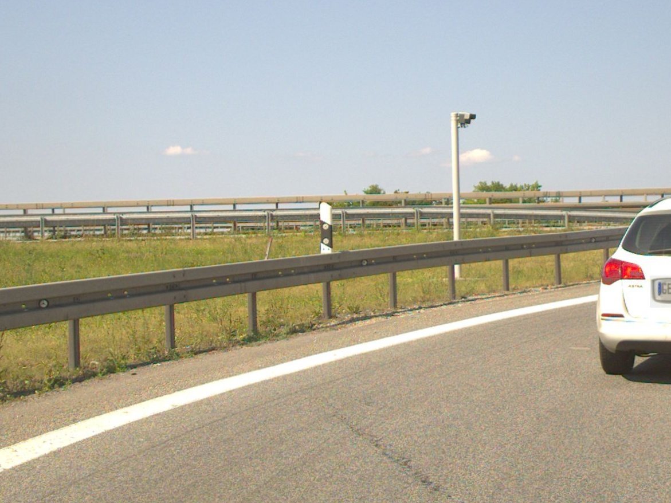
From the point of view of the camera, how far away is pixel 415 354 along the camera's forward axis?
17430 mm

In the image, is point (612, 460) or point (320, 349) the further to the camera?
point (320, 349)

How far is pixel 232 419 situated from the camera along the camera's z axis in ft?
42.0

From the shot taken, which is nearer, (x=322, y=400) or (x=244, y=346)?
(x=322, y=400)

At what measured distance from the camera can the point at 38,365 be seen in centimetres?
1655

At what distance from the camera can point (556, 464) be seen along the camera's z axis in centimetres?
1096

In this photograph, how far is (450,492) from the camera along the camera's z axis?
10.0m

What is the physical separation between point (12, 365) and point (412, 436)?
18.3 feet

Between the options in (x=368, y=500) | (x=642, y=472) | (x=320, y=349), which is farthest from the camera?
(x=320, y=349)

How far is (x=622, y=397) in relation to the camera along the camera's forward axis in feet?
47.5

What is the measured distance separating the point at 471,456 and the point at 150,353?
6611 millimetres

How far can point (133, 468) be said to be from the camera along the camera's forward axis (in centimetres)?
1067

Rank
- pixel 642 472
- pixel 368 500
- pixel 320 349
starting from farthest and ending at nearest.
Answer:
1. pixel 320 349
2. pixel 642 472
3. pixel 368 500

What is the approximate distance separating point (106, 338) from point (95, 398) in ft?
18.0

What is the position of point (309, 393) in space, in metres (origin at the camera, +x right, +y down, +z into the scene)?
(-0.19, 1.03, 14.41)

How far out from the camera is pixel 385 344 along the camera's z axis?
18.5 m

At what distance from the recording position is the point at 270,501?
373 inches

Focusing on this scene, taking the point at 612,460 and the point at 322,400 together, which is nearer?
the point at 612,460

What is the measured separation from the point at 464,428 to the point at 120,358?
16.7 ft

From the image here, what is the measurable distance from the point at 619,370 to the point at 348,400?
2.54 m

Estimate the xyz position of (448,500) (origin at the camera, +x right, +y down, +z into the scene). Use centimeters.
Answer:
(56, 122, 973)

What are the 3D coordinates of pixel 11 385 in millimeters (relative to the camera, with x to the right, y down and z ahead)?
(-2332, 962, 14168)

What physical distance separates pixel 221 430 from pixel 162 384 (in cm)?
273
